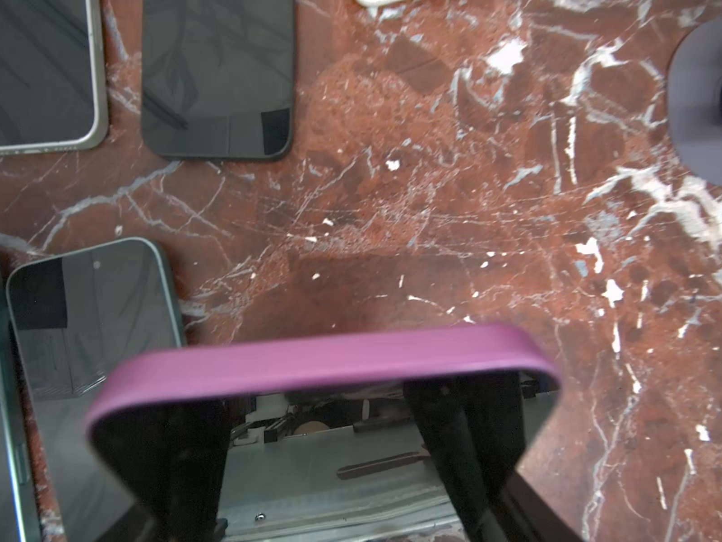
**Question:** From this vantage point, how far off is the spot at (x=673, y=278), in centimetres?
**Answer:** 16.5 cm.

**Question:** The spot at (x=192, y=474) and the spot at (x=79, y=443): which of them is farther from the lens?
**Answer:** The spot at (x=79, y=443) sits farther back.

**Question:** Please compute the straight-line distance between the spot at (x=192, y=474) and the spot at (x=673, y=278). Use centimetres.
**Answer:** Close to 22.5 cm.

**Question:** Is the gap between the camera and the spot at (x=183, y=270) smaller than 6 cm?
**Answer:** No.

**Question:** How far is the spot at (x=492, y=227) from me, looking through this camera, in centimetres?
**Answer:** The depth is 15.6 cm.

